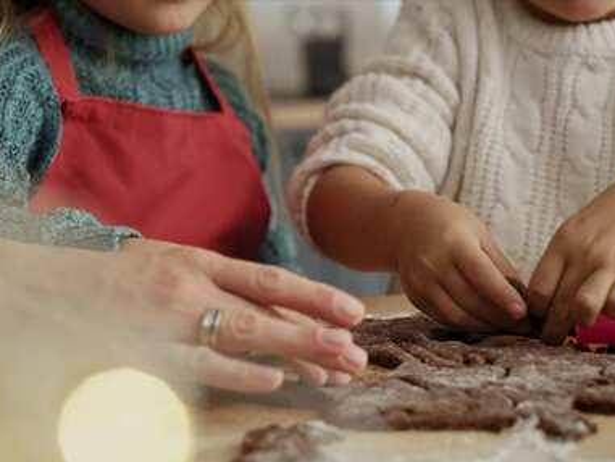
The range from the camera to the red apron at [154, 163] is 131.4 cm.
